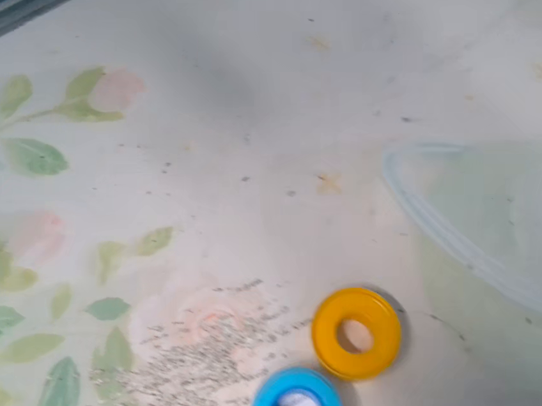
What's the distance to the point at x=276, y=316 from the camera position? Approximately 0.292m.
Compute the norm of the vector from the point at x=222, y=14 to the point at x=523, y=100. About 0.285m apart.
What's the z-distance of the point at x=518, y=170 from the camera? It's roughly 0.343m from the lens.
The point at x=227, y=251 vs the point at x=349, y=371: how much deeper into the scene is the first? 0.066m farther.
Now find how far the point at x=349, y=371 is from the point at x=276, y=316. ~0.064m
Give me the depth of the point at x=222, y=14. The point at x=222, y=14 sits about 0.449m away.
